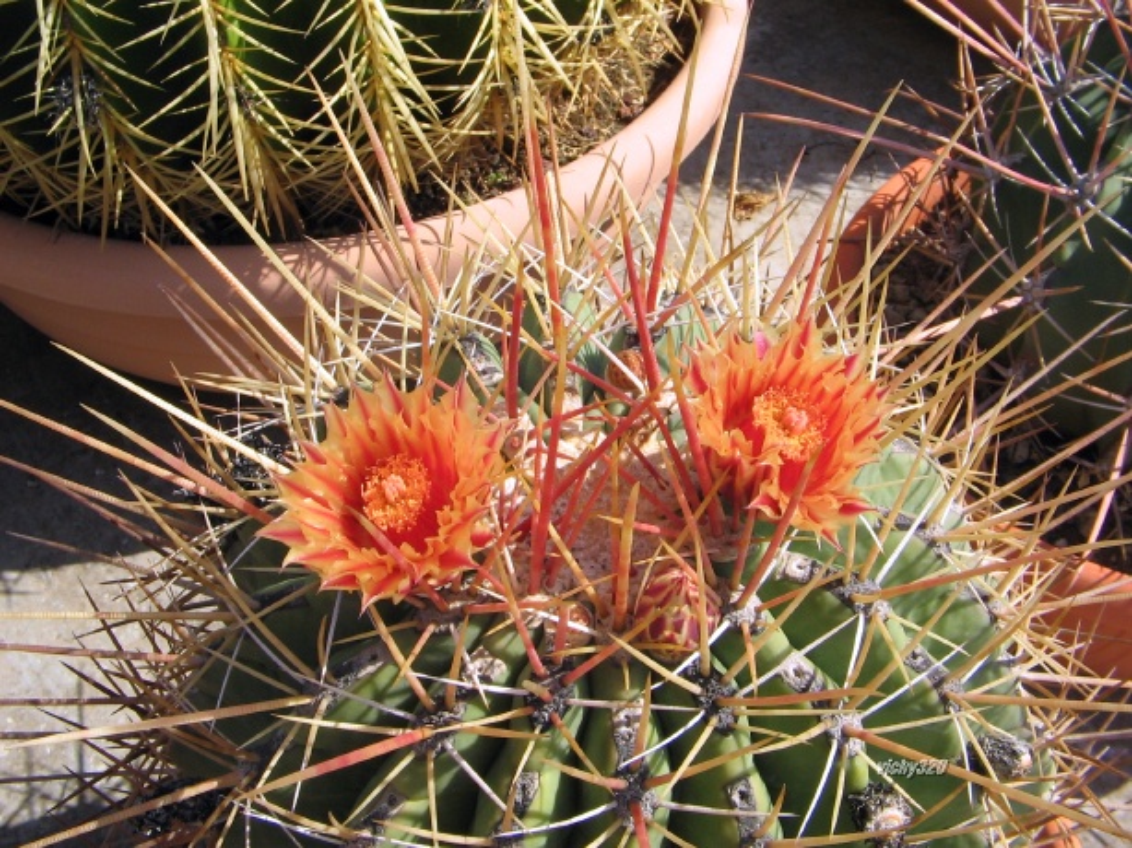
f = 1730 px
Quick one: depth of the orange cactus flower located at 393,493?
Somewhere near 40.5cm.

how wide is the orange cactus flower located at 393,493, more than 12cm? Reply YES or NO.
NO.

